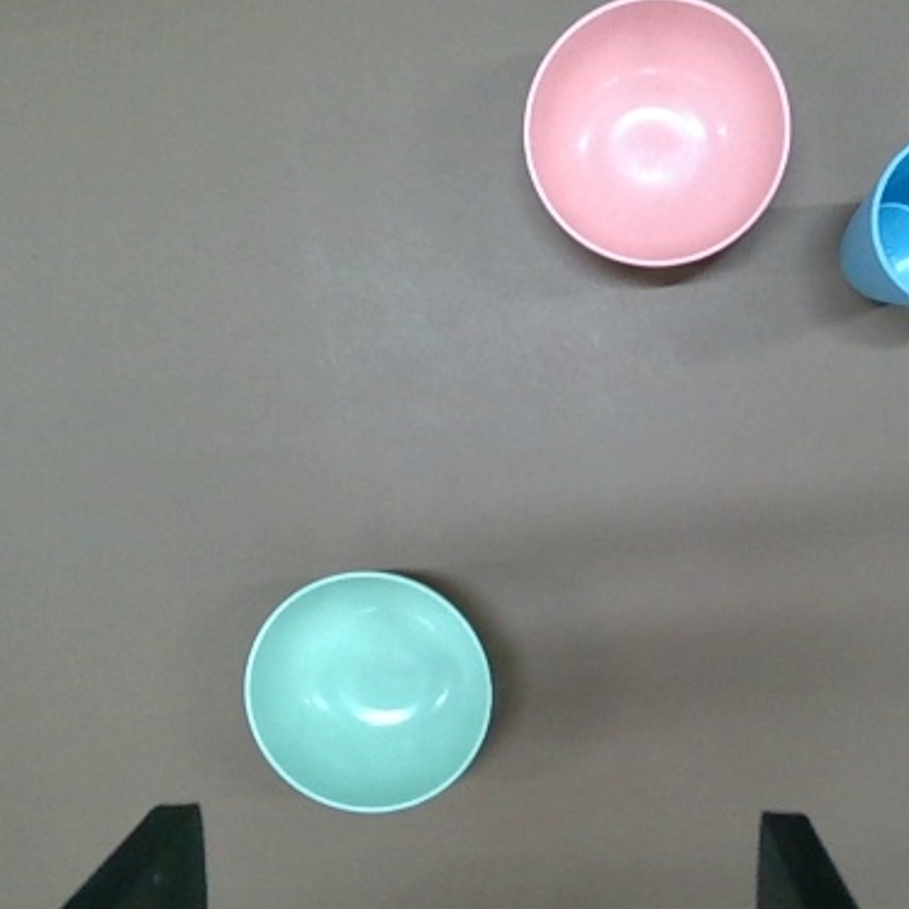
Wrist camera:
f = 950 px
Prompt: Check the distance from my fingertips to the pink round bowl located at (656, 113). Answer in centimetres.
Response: approx. 44.2 centimetres

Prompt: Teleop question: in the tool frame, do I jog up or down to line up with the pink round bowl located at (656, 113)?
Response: up

